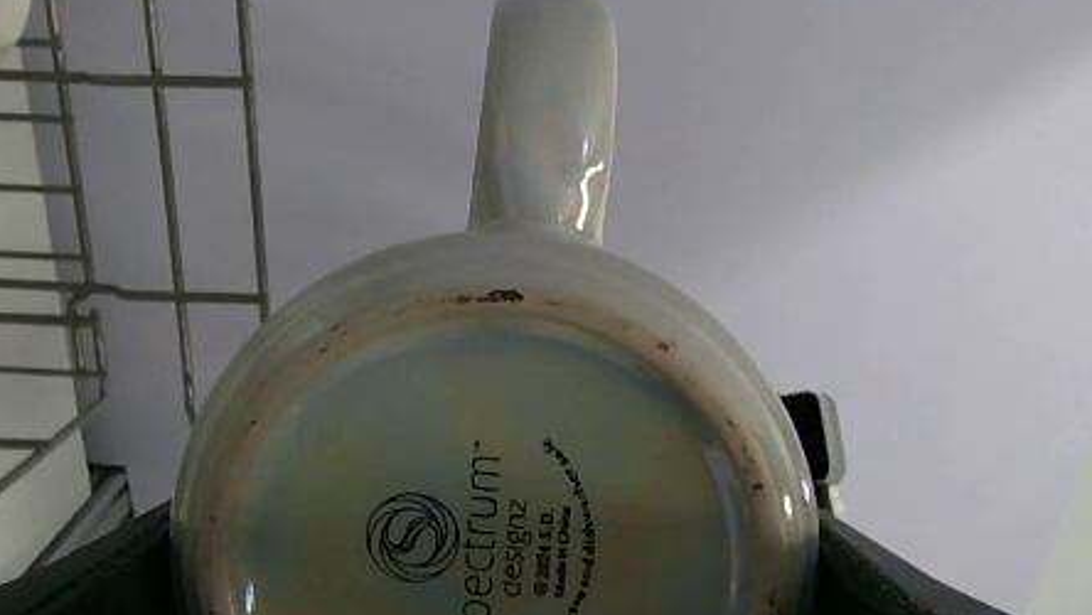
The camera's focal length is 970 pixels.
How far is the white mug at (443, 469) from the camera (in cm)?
11.6
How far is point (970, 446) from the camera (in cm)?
85.2
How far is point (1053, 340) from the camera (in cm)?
80.8
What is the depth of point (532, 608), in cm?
11.5
